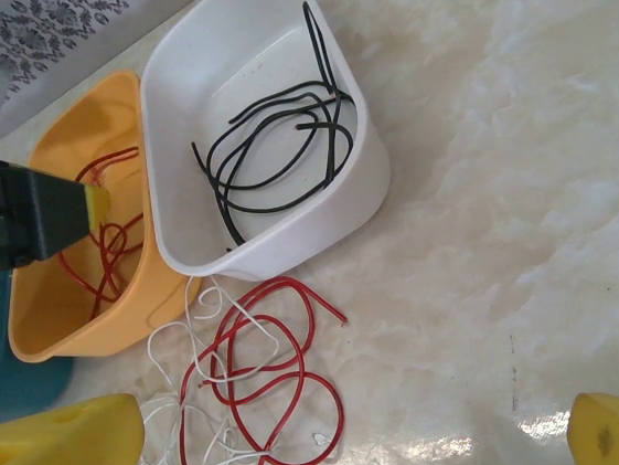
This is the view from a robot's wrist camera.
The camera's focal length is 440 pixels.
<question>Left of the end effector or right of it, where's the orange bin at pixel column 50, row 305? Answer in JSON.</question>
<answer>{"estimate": "left"}</answer>
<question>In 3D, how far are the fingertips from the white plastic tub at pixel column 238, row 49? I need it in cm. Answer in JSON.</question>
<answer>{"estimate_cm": 38.3}</answer>
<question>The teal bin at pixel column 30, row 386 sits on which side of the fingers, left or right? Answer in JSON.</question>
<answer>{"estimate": "left"}</answer>
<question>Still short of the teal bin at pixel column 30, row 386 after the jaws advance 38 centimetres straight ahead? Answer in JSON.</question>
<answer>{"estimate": false}</answer>
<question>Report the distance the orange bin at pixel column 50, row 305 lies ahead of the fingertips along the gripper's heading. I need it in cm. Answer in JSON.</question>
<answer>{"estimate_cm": 24.5}</answer>
